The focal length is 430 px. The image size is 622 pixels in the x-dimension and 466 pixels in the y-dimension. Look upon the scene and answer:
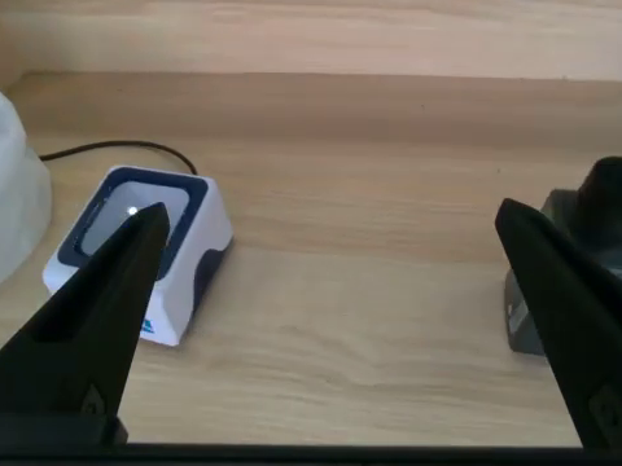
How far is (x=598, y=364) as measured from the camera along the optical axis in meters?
0.079

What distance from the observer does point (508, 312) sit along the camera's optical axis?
0.928 ft

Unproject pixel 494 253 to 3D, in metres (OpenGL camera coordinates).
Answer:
(0.141, -0.015, -0.328)

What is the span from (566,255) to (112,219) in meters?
0.253

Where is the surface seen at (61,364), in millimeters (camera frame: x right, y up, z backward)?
(-42, -22, -70)

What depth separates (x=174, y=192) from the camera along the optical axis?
0.923 ft

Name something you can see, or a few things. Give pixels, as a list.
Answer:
- scanner (138, 266)

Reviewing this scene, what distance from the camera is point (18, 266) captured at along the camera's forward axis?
330 mm

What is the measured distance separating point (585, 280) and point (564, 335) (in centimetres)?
1.3

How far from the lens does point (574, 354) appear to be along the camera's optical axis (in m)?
0.086

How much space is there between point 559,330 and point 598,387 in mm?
15

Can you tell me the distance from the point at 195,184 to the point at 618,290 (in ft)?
0.816

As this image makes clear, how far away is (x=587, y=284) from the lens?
9.1 cm

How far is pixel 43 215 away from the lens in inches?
13.84

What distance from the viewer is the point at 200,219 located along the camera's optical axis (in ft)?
0.900
